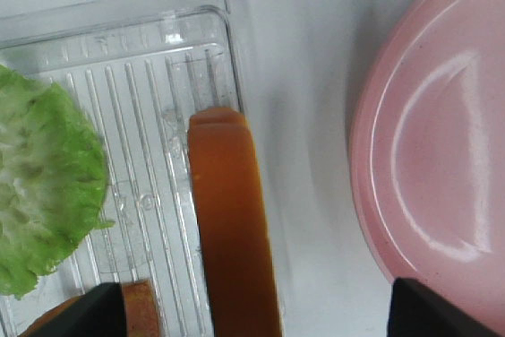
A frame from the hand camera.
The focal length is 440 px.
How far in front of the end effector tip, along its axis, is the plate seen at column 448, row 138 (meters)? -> 0.133 meters
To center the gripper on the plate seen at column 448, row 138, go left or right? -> right
